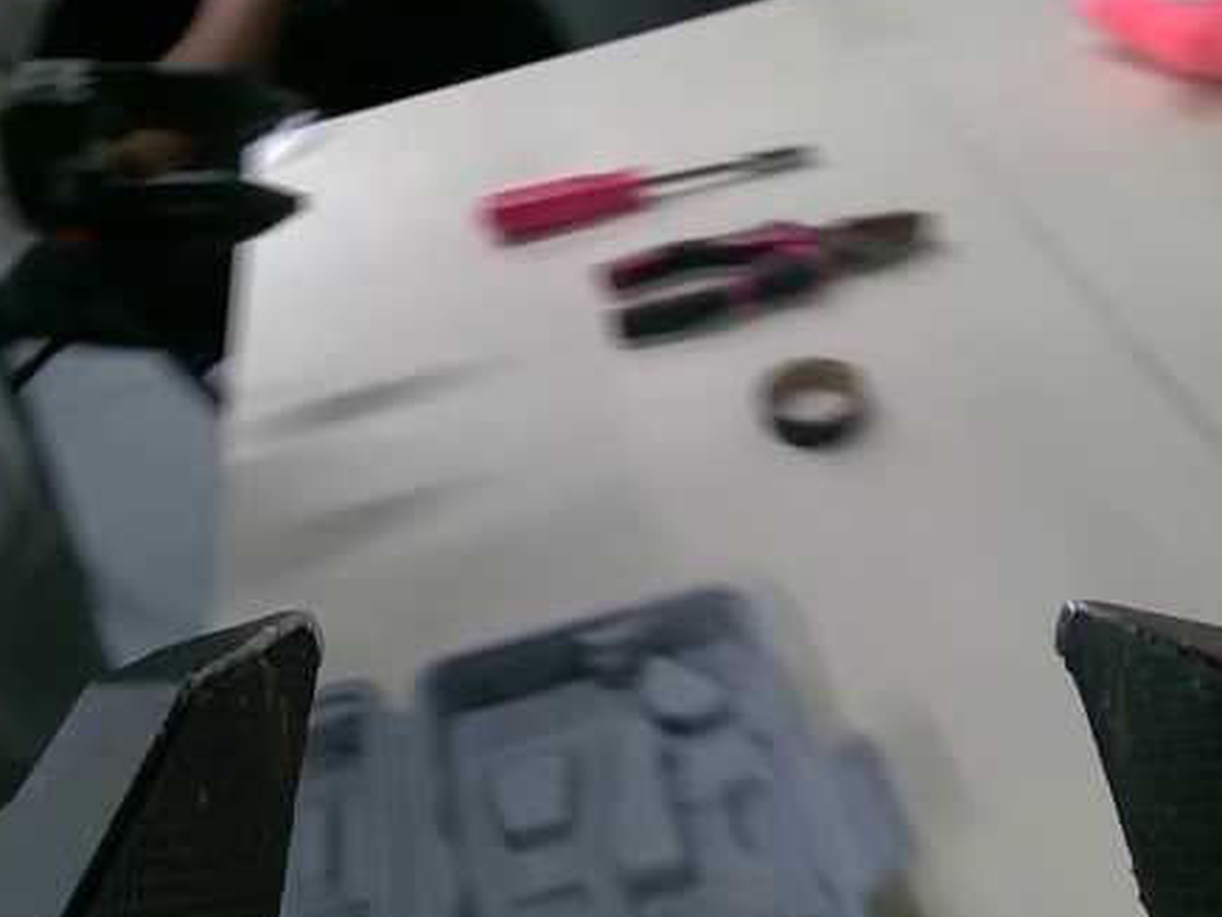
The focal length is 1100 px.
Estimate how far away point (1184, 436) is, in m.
0.42
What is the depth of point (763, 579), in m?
0.41
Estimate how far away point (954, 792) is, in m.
0.33
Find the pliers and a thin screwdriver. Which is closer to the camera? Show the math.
Pliers: at (783, 262), depth ≈ 50.4 cm
Thin screwdriver: at (533, 211), depth ≈ 58.3 cm
Depths: 50.4 < 58.3
Closer: pliers
